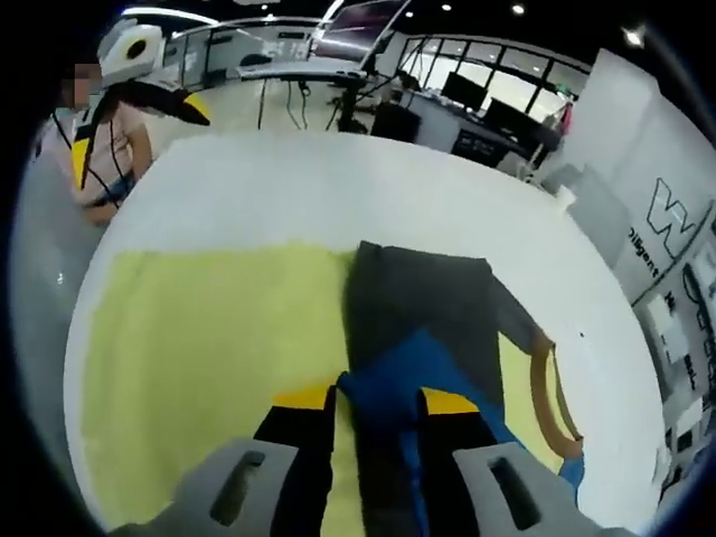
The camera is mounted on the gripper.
[request] At what distance from the camera does pixel (x=288, y=165) appear in inches?
[reply] ~10.7 inches
[request] Which object has the greater depth, pixel (x=458, y=215) or pixel (x=352, y=382)?
[reply] pixel (x=458, y=215)
[request] Let me know the depth of pixel (x=471, y=307). I need it in inches.
[reply] ~7.5 inches
[request] i need the depth for pixel (x=549, y=374)
I need it in inches.
[reply] ~6.6 inches
[request] How far apart are pixel (x=222, y=257) and pixel (x=549, y=374) in real space, point to point in inches?
[reply] ~12.3 inches
[request] Estimate the true distance between pixel (x=352, y=382) and pixel (x=342, y=401). I need it in inches.
[reply] ~0.5 inches
[request] Pixel (x=222, y=257) is less than 14 inches from camera, true? True or false?
[reply] true
